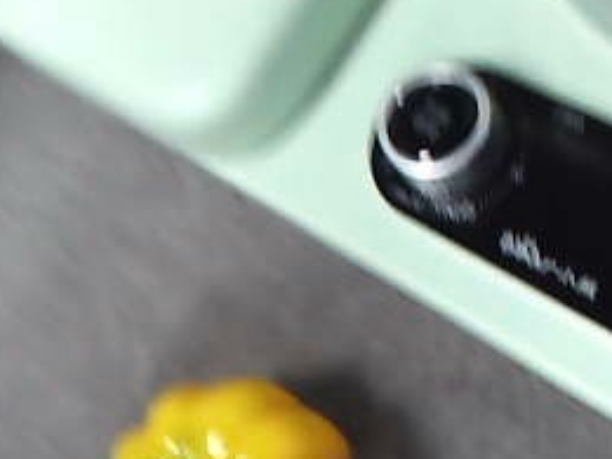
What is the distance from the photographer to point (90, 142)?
437mm

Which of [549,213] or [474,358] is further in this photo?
[474,358]

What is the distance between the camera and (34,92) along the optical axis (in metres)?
0.458

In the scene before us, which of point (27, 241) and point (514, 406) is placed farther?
point (27, 241)

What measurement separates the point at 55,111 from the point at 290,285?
14.1cm

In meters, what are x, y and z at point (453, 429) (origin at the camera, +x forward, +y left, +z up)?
(0.340, -0.047, -0.064)

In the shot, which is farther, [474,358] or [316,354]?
[316,354]

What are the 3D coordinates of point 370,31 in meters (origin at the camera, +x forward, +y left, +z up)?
(0.328, -0.020, 0.061)

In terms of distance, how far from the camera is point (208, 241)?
39.9 cm

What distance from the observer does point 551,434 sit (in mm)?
326

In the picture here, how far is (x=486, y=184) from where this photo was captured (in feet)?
0.963

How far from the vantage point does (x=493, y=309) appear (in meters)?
0.287

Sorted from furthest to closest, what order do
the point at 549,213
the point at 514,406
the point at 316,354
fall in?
the point at 316,354 → the point at 514,406 → the point at 549,213

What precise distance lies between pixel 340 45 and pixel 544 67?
0.063 m

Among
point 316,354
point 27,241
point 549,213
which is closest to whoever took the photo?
point 549,213

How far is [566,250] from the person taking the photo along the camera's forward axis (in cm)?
28.1

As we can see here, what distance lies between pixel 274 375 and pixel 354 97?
0.352 ft

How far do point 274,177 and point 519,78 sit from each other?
79mm

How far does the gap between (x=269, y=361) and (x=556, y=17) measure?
153 mm

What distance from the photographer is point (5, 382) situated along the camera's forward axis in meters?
0.419

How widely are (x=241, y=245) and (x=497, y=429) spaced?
11.7 cm

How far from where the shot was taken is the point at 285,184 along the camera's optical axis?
0.326 meters

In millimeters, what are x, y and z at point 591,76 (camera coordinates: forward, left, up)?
(296, -79, 42)
